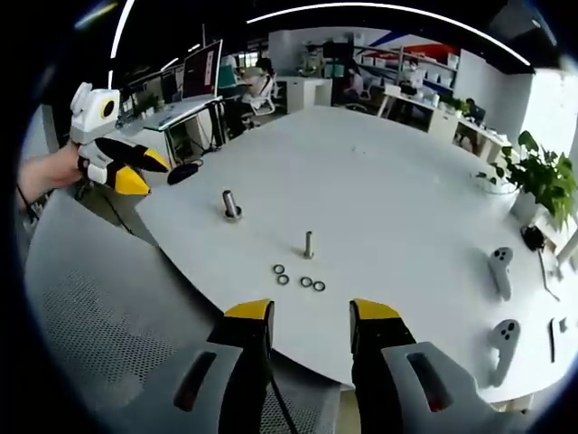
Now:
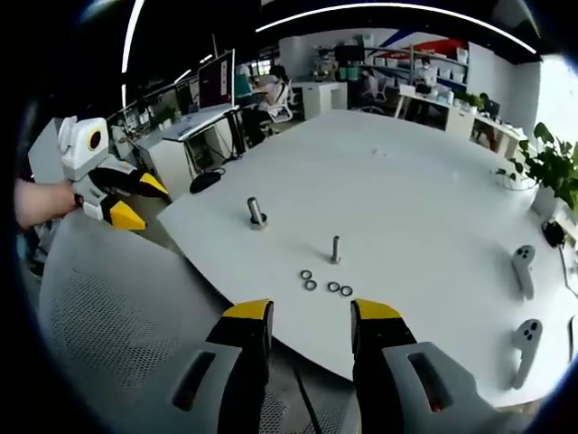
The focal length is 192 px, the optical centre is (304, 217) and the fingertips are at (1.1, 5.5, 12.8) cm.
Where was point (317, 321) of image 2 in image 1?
[290, 316]
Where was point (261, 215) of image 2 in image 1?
[236, 208]
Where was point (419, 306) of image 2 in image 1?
[401, 304]
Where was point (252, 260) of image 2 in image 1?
[225, 254]
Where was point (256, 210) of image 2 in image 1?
[231, 203]
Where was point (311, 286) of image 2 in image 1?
[284, 281]
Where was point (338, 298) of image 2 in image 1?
[310, 293]
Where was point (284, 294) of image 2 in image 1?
[257, 288]
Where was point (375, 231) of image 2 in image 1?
[350, 228]
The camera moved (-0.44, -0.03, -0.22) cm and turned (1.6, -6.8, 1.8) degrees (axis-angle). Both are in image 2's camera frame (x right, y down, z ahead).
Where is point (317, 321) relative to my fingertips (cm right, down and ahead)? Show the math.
Same point in image 1: (290, 316)
Lens distortion: too large to triangulate
Depth by eye ≈ 23.4 cm
Right of the camera ≈ 1.8 cm
Down from the camera ≈ 14.2 cm
From the fingertips = (right, down, depth) − fingertips = (1.8, 14.2, 23.4) − (1.1, 5.5, 12.8) = (0.7, 8.7, 10.6) cm
Is that point where the fingertips would close? no
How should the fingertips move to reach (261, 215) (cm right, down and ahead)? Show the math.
Same point in image 1: (236, 208)
Lens distortion: small
With the camera's turn undone = (236, 208) rotated by (-1.6, 6.8, -1.8) degrees = (261, 215)
Disparity in x = 261 − 261 = 0 px, too small to triangulate
Depth by eye ≈ 36.7 cm
Right of the camera ≈ -8.4 cm
Down from the camera ≈ -0.3 cm
From the fingertips = (right, down, depth) − fingertips = (-8.4, -0.3, 36.7) − (1.1, 5.5, 12.8) = (-9.5, -5.8, 23.9) cm
Is that point where the fingertips would close? no
